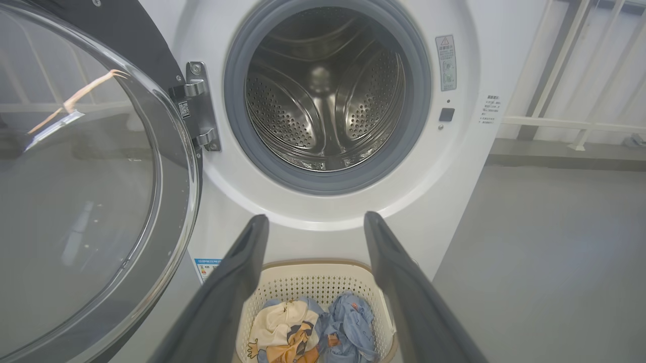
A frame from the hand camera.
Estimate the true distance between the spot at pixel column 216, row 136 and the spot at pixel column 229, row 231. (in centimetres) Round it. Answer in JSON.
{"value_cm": 20}

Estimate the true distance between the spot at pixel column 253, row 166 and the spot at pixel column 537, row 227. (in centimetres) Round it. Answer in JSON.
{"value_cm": 99}

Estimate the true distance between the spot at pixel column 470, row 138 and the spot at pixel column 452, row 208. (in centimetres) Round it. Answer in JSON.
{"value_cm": 15}

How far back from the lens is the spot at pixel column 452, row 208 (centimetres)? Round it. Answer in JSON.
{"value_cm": 49}

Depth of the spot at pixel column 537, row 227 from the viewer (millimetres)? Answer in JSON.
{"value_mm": 855}

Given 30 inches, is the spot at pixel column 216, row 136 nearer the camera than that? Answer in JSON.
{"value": true}

